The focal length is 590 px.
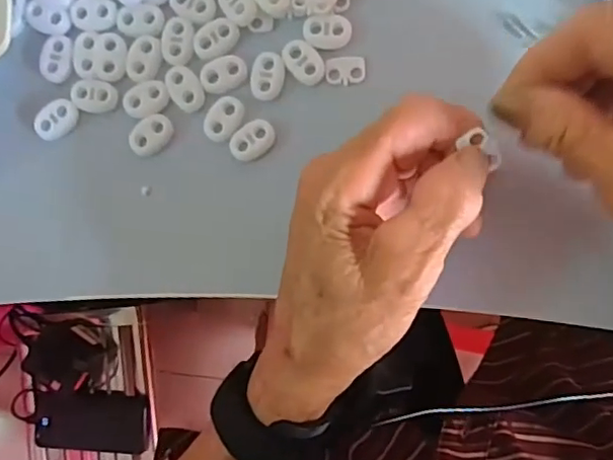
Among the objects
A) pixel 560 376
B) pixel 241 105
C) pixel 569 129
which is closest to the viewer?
pixel 569 129

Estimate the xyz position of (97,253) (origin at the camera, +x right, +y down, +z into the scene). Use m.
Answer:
(-0.108, 0.013, 0.308)

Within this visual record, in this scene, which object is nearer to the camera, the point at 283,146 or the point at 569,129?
the point at 569,129

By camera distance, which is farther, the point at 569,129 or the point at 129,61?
the point at 129,61

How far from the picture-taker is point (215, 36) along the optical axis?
0.909 ft

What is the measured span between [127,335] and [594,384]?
60.2cm

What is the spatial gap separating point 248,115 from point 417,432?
22.8 centimetres

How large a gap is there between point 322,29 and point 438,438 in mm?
247

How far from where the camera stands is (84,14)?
28.4cm

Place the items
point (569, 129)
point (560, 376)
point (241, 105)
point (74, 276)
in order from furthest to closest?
point (560, 376) > point (74, 276) > point (241, 105) > point (569, 129)

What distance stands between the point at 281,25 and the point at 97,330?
0.67m

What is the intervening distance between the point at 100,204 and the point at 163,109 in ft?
0.19

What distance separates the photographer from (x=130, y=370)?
823 mm

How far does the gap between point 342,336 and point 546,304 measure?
0.373 feet

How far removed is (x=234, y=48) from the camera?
279 mm

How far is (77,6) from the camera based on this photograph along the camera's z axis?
284mm

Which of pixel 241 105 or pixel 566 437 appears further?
pixel 566 437

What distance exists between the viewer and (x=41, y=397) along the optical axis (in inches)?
32.98

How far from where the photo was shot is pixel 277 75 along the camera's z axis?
0.903 feet

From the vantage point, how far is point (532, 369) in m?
0.47

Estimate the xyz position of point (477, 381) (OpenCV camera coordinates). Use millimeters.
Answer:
(139, 123, 473)

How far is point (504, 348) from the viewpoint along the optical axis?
487mm

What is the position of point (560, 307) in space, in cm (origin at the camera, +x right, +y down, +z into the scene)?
(11.6, 3.6, 26.7)
